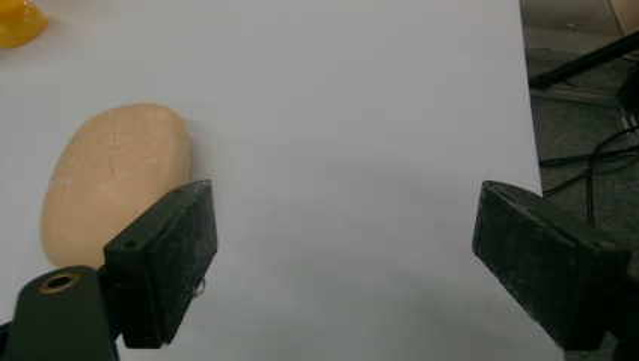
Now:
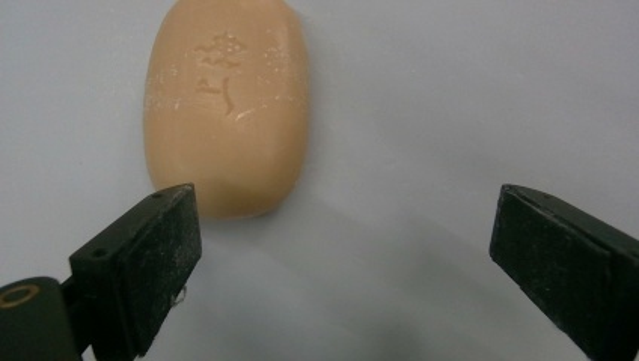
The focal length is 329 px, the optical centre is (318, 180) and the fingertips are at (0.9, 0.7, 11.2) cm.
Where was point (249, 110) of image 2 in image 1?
[128, 173]
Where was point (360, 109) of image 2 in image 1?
[241, 170]
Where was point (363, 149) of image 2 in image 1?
[245, 198]
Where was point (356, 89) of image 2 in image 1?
[237, 158]
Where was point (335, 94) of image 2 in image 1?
[219, 165]
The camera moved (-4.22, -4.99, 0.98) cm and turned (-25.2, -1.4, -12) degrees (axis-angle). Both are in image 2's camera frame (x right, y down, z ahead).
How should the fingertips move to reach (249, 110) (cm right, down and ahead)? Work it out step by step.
In image 1: (128, 173)
Lens distortion: small
Corrected for the turn = (128, 173) rotated by (25.2, 1.4, 12) degrees = (135, -28)
Parallax in y = -28 - 110 = -138 px
Pixels from centre = -28 - 180 = -208 px
Depth = (focal length * move down - pixels from centre * move ahead) / parallax = (329 * (-4.99) - (-208) * 0.98) / (-138) = (-1641.71 - (-203.84)) / (-138) = -1437.87 / (-138) = 10.4 cm
Right of the camera = (x - centre x) * depth / focal length = (249 - 318) * 10.4 / 329 = -2.2 cm
Down from the camera = (y - centre y) * depth / focal length = (110 - 180) * 10.4 / 329 = -2.2 cm
From the fingertips = (right, down, depth) - fingertips = (-2.2, -2.2, 10.4) - (0.9, 0.7, 11.2) = (-3.1, -2.9, -0.8) cm
Between the fingers? no
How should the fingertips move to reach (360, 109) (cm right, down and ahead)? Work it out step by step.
In image 1: (241, 170)
Lens distortion: small
Corrected for the turn = (241, 170) rotated by (25.2, 1.4, 12) degrees = (261, -4)
Parallax in y = -4 - 109 = -113 px
Pixels from centre = -4 - 180 = -184 px
Depth = (focal length * move down - pixels from centre * move ahead) / parallax = (329 * (-4.99) - (-184) * 0.98) / (-113) = (-1641.71 - (-180.32)) / (-113) = -1461.39 / (-113) = 12.9 cm
Right of the camera = (x - centre x) * depth / focal length = (360 - 318) * 12.9 / 329 = 1.6 cm
Down from the camera = (y - centre y) * depth / focal length = (109 - 180) * 12.9 / 329 = -2.8 cm
From the fingertips = (right, down, depth) - fingertips = (1.6, -2.8, 12.9) - (0.9, 0.7, 11.2) = (0.7, -3.5, 1.7) cm
Between the fingers? no
